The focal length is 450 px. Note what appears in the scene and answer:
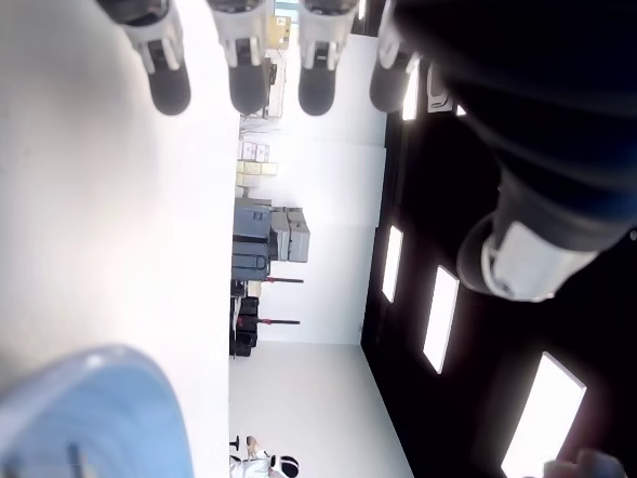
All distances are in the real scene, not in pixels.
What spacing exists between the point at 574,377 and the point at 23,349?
2.44 metres

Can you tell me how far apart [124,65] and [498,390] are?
9.351ft

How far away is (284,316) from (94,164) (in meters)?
4.32

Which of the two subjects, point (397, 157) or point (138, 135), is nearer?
point (138, 135)

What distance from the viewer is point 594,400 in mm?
1909

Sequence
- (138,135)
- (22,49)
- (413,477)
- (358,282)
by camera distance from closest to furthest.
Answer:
1. (22,49)
2. (138,135)
3. (413,477)
4. (358,282)

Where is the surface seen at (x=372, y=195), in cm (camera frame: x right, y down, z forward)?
(49.4, -40.1, 411.6)

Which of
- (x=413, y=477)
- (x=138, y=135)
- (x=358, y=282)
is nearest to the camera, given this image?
(x=138, y=135)

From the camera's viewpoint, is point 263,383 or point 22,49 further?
point 263,383

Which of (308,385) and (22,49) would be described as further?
(308,385)

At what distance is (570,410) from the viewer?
194.0 centimetres

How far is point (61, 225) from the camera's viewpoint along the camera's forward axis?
0.08 m

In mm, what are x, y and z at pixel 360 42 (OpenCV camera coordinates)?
(385, -1774, 3779)

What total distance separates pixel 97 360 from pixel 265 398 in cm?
369.7

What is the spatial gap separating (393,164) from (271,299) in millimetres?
1682

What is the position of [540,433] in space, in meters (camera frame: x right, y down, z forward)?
(1.214, 1.049, 2.036)

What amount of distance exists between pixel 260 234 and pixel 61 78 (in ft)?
11.13

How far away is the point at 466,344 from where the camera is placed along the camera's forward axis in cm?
292.4

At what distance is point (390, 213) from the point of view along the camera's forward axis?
13.507 ft

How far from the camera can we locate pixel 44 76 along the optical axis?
0.06 m

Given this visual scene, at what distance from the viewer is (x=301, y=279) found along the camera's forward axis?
4226 mm

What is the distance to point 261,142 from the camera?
378.2 centimetres

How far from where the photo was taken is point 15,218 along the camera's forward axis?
0.06 meters
